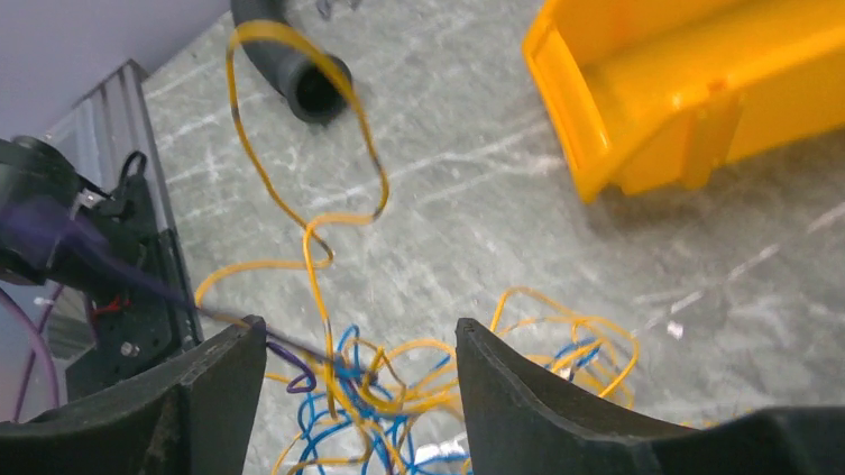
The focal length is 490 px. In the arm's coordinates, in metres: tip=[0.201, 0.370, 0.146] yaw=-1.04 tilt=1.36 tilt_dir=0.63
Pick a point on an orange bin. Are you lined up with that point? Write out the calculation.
Orange bin: at (727, 106)
Spot straight below the gripper: (475, 407)
Error right in the picture ≈ 0.133 m
Error up in the picture ≈ 0.096 m
Picture right, in the arm's axes = (cos(yaw), sin(yaw)) = (cos(-1.04), sin(-1.04)) = (0.506, -0.862)
Picture up, in the arm's axes = (-sin(yaw), cos(yaw)) = (0.862, 0.506)
Move = error right * picture right + error up * picture up = 0.133 * (0.506, -0.862) + 0.096 * (0.862, 0.506) = (0.150, -0.066) m
Goal = tip + move = (0.201, 0.370) + (0.150, -0.066) = (0.351, 0.304) m
Length of the move = sqrt(0.150^2 + (-0.066)^2) = 0.164 m
Lined up (within 0.02 m)? 0.164 >= 0.02, so no
